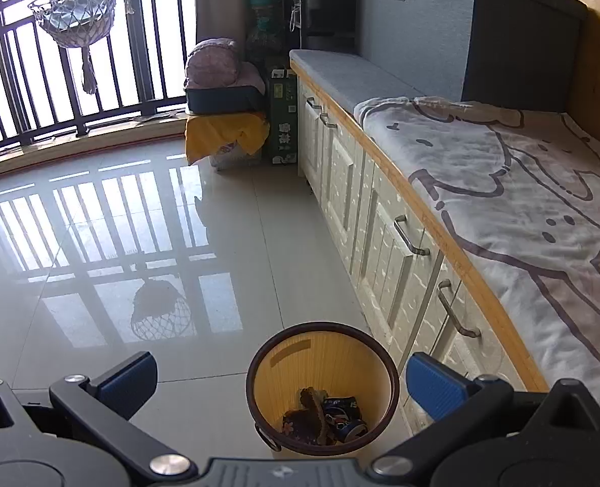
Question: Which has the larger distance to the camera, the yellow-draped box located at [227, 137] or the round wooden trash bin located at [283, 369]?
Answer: the yellow-draped box

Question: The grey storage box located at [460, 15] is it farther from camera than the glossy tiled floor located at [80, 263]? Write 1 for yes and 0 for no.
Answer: 0

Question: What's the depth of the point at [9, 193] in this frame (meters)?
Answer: 1.630 m

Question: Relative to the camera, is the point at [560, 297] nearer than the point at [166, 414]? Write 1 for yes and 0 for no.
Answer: 1

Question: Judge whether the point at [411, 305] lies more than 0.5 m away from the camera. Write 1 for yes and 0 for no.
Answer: 1

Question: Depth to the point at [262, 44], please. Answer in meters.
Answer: 1.632 m

